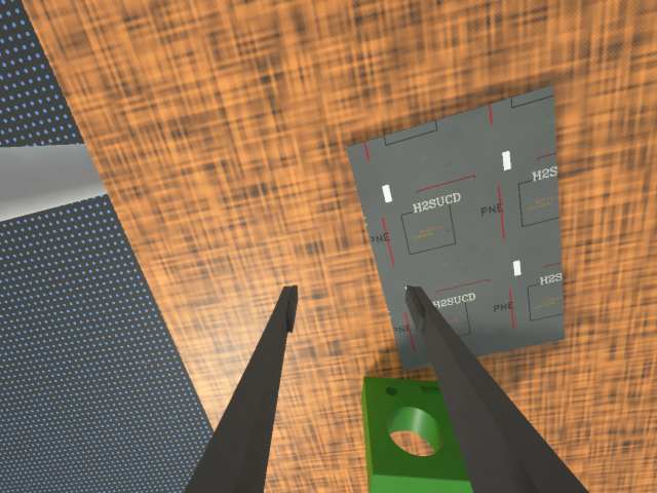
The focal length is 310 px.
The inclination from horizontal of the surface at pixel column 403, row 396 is 90°.
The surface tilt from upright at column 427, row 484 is 89°.
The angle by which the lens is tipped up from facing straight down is 20°.
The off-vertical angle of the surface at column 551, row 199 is 90°.
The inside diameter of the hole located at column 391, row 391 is 1cm.
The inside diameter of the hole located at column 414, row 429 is 4cm.
